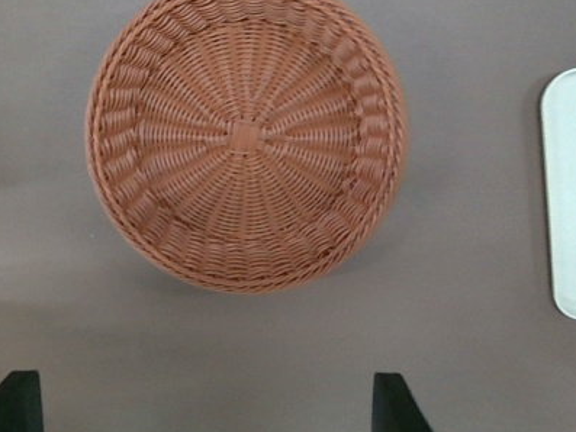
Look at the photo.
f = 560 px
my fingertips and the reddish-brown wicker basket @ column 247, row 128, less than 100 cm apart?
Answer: Yes.
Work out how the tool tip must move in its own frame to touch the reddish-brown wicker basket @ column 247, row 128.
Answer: Right: 0.8 cm, then up: 5.7 cm, then forward: 40.4 cm.
